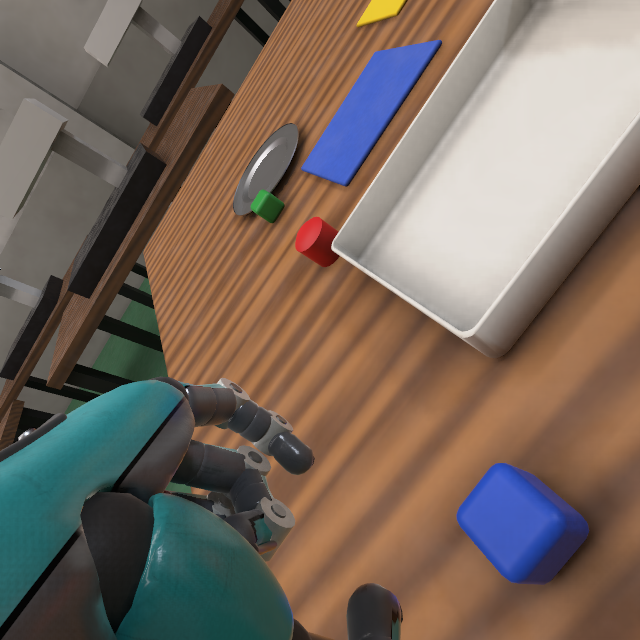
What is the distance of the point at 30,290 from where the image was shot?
8.650ft

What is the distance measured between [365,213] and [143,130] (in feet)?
13.965

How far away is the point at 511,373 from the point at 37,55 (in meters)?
4.558

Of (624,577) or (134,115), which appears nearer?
(624,577)

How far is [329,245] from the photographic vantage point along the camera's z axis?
363 millimetres

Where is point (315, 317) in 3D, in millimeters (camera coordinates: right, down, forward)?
(-4, -2, 362)

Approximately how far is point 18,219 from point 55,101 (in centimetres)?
122.9

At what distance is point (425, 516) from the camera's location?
0.215m

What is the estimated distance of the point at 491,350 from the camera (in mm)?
210

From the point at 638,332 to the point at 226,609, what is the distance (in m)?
0.200

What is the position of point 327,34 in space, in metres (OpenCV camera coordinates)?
(0.012, -0.454, 0.647)

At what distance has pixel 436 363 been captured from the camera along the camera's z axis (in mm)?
249

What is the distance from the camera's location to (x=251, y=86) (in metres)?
0.883

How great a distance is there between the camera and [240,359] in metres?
0.433

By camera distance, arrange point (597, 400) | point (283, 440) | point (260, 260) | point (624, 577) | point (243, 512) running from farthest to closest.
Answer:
point (260, 260) → point (597, 400) → point (624, 577) → point (283, 440) → point (243, 512)

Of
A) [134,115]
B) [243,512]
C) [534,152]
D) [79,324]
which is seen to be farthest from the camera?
[134,115]

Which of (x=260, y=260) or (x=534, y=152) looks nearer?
(x=534, y=152)

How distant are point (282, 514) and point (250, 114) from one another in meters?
0.844

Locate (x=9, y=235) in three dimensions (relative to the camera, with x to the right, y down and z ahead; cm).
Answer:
(-291.5, -79.3, 381.9)

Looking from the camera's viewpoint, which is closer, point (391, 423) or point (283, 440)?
point (283, 440)

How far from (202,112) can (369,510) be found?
1465 mm

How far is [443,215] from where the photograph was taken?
0.290m

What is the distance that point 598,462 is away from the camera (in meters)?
0.170
